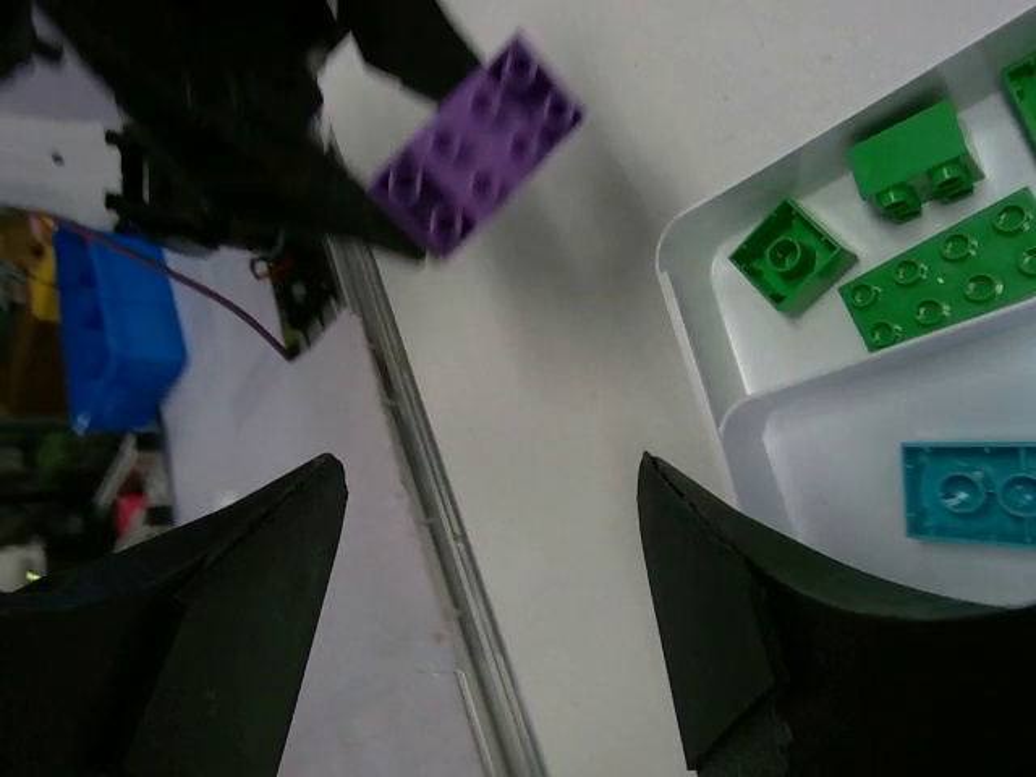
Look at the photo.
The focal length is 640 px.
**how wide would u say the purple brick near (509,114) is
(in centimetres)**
3.0

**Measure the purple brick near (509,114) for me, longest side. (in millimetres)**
62

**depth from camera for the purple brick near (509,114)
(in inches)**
7.2

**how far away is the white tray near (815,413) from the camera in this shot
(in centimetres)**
25.2

